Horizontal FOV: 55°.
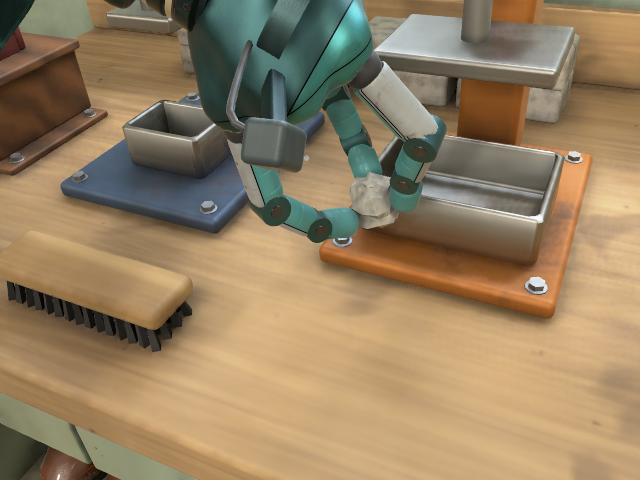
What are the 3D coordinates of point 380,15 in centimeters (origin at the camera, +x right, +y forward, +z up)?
(7.3, 74.0, 27.1)

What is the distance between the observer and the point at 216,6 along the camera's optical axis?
268 millimetres

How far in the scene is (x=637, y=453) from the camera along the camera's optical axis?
323mm

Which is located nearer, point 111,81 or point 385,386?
point 385,386

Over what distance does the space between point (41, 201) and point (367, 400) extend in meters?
0.37

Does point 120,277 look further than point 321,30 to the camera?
Yes

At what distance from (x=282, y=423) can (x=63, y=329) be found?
177mm

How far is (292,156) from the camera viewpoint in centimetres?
23.9

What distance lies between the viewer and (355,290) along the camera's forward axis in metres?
0.44

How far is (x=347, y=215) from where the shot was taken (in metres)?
0.38

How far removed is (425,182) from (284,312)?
171mm

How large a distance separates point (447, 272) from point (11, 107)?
0.46 m

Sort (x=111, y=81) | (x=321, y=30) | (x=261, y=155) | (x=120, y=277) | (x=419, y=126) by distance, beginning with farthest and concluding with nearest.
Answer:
(x=111, y=81)
(x=120, y=277)
(x=419, y=126)
(x=321, y=30)
(x=261, y=155)

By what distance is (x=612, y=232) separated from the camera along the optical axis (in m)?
0.47

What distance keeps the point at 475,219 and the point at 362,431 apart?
0.537 ft

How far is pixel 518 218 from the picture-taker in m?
0.40

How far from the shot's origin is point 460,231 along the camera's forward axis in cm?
42.8

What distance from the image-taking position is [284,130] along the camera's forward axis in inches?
9.02

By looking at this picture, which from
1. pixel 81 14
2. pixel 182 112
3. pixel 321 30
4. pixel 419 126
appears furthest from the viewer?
pixel 81 14

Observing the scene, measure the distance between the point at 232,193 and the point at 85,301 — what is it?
165 mm

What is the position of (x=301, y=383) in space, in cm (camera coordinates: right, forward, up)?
(-1.1, 37.3, -8.7)

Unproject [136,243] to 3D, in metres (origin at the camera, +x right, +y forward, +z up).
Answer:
(-0.149, 0.498, -0.003)

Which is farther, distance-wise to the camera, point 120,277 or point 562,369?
point 120,277
